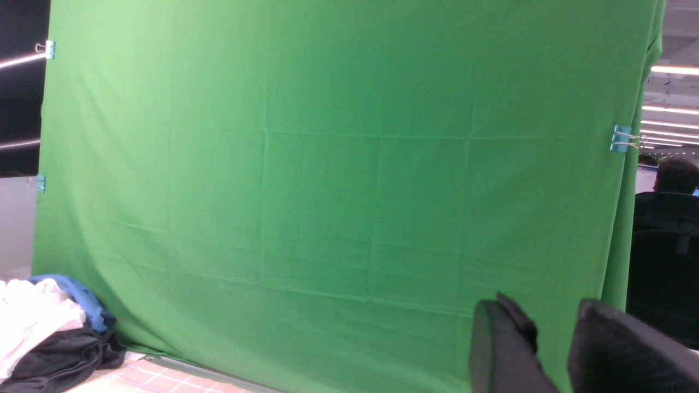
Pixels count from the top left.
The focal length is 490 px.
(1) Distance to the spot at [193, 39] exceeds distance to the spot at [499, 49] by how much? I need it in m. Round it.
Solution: By about 0.15 m.
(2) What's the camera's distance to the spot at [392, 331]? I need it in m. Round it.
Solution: Close to 0.71 m.
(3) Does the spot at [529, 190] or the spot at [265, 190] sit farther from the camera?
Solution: The spot at [265, 190] is further.
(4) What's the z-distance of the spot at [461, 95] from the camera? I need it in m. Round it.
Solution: 0.64 m.
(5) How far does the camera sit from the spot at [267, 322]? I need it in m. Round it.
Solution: About 0.77 m.
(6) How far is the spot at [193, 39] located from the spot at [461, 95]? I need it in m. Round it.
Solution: Roughly 0.42 m.
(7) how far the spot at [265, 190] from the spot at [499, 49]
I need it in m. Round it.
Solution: About 0.38 m apart.
